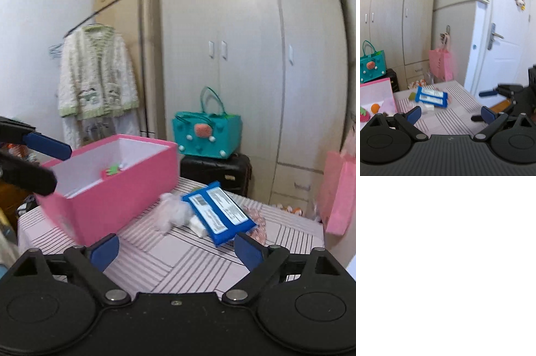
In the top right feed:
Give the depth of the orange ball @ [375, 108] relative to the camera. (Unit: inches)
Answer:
Roughly 12 in.
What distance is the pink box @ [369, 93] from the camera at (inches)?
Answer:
13 in.
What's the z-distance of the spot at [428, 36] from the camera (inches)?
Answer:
42 in, roughly.
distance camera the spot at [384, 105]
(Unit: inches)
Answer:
Looks like 13 in.
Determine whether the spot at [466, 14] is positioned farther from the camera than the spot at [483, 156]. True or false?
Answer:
True
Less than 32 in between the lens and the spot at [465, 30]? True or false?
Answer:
True
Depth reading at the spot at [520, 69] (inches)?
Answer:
It's about 45 in away.
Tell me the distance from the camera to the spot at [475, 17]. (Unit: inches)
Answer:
Around 21 in.
